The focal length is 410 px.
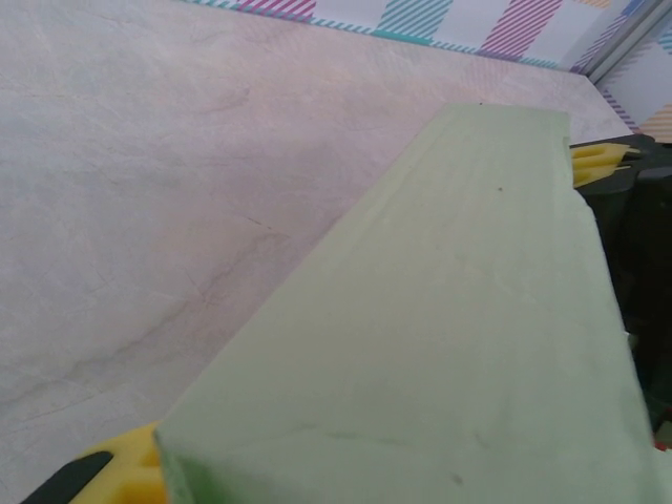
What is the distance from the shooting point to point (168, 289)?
23.8 cm

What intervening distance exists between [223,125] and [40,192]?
0.14 meters

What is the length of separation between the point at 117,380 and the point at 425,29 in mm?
537

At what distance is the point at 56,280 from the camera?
0.22 meters

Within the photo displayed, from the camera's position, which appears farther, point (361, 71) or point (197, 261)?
point (361, 71)

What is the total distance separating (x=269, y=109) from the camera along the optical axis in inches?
13.77

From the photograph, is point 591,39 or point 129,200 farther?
point 591,39

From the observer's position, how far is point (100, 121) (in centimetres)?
28.4

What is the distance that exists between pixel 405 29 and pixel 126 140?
0.40 meters

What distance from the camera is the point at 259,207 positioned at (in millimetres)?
292

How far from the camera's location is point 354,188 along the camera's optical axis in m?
0.34

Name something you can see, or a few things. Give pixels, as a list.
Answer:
- pale light-green thin-card paper box (452, 348)

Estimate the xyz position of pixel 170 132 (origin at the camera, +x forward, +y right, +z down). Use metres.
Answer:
(0.300, -0.117, -0.088)

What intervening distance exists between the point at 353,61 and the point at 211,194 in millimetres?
248

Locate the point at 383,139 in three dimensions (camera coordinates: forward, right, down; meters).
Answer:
(0.383, 0.050, -0.106)

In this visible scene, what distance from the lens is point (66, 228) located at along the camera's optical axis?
0.774ft

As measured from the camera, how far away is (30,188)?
9.49 inches

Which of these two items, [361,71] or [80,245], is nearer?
[80,245]
